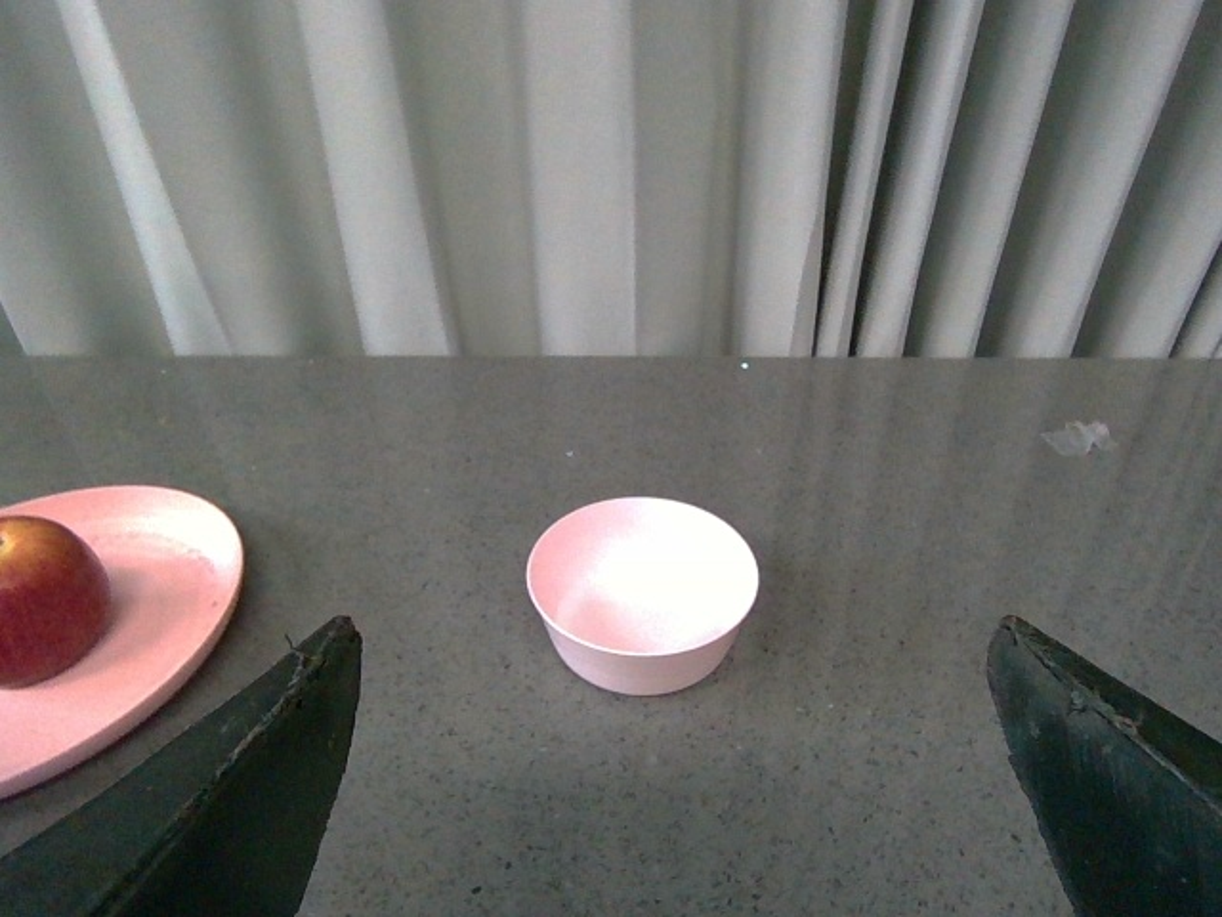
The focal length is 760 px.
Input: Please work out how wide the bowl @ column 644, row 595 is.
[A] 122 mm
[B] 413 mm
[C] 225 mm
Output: A
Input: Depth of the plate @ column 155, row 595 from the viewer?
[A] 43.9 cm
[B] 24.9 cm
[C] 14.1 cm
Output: A
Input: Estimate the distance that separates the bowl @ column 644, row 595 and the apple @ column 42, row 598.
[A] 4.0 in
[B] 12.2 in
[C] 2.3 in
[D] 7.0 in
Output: B
